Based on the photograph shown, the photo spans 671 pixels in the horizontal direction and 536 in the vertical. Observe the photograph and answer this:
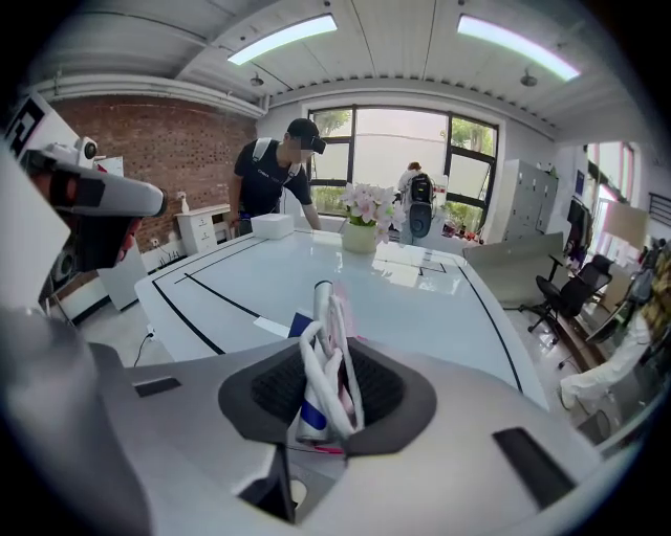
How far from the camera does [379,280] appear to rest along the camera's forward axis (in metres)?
0.331

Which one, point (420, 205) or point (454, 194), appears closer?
point (420, 205)

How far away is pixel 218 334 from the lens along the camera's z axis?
0.182 m

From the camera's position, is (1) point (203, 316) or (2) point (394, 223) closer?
(1) point (203, 316)

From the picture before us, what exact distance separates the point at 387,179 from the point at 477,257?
6.489 ft

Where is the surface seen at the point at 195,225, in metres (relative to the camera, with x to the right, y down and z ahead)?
(-1.807, -0.480, 1.693)

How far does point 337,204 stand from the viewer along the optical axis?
3158mm

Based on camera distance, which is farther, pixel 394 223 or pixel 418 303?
pixel 394 223

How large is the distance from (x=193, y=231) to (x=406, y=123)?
12.376 ft

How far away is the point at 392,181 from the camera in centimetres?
262.3

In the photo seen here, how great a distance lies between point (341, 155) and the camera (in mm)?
2709

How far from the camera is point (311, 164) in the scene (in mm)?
2958

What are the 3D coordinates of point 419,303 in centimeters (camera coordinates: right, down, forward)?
(16.0, 7.5, 26.2)

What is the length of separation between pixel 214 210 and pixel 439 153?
3.747 meters

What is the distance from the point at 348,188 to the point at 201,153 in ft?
9.933

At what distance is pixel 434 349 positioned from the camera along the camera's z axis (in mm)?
175

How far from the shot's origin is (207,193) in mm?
2173
